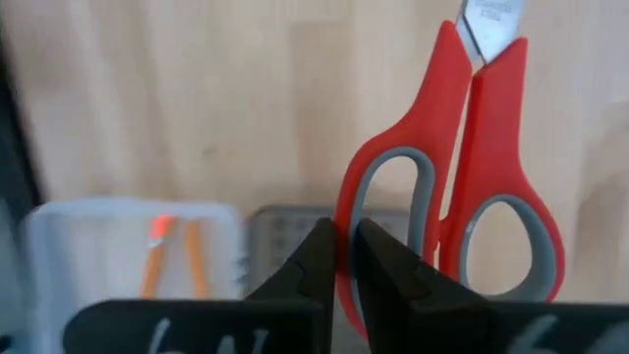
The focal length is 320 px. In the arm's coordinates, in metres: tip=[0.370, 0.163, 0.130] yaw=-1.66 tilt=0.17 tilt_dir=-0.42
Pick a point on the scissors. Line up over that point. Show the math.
Scissors: at (489, 182)
Going straight down, the gripper lands at: (316, 165)
Offset right in the picture ≈ 0.050 m
Offset up in the picture ≈ 0.016 m, after correcting for the viewing angle (in raw pixels, the point is below the landing spot)
Picture right, in the arm's axes = (cos(yaw), sin(yaw)) = (cos(-1.66), sin(-1.66)) = (-0.089, -0.996)
Picture up, in the arm's axes = (-sin(yaw), cos(yaw)) = (0.996, -0.089)
Move = offset right * picture right + offset up * picture up = 0.050 * (-0.089, -0.996) + 0.016 * (0.996, -0.089) = (0.011, -0.051) m
Goal = tip + move = (0.370, 0.163) + (0.011, -0.051) = (0.381, 0.112) m
Length of the move = sqrt(0.011^2 + (-0.051)^2) = 0.052 m
Lined up before moving (within 0.02 m)? 0.052 >= 0.02, so no
